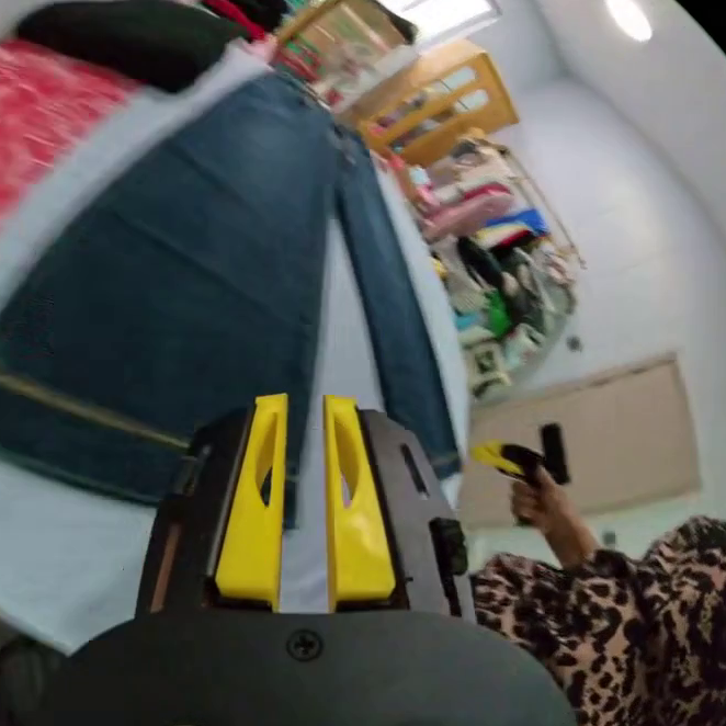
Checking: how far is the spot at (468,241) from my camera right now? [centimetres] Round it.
approx. 214 centimetres

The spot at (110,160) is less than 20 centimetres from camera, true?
no

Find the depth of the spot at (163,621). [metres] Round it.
approx. 0.04 metres

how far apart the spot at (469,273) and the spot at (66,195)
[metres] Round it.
approx. 2.24 metres

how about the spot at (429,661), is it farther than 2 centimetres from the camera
yes

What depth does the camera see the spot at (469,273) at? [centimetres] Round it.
approx. 213 centimetres

